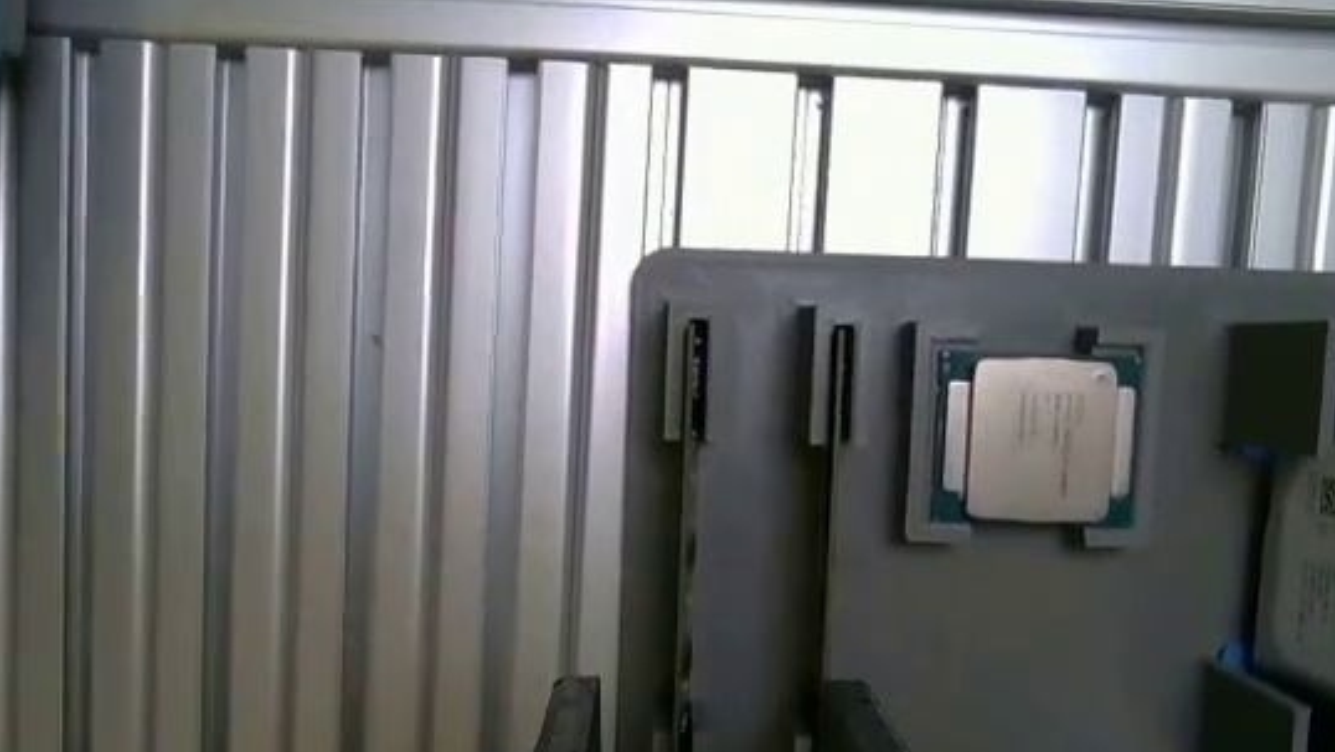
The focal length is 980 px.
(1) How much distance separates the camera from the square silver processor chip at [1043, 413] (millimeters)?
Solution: 249 mm
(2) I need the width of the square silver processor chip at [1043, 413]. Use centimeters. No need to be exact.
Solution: 4 cm
